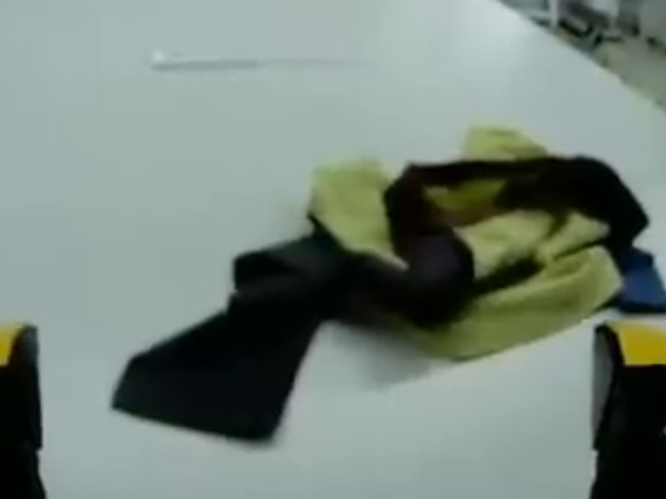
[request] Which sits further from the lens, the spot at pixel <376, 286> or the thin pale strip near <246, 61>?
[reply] thin pale strip near <246, 61>
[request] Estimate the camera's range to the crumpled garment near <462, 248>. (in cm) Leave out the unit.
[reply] 27.0
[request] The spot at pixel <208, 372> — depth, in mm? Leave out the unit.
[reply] 249
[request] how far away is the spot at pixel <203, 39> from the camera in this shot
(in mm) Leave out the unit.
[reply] 560
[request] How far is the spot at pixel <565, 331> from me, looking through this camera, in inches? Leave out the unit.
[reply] 11.7
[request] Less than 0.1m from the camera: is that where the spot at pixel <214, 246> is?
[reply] no
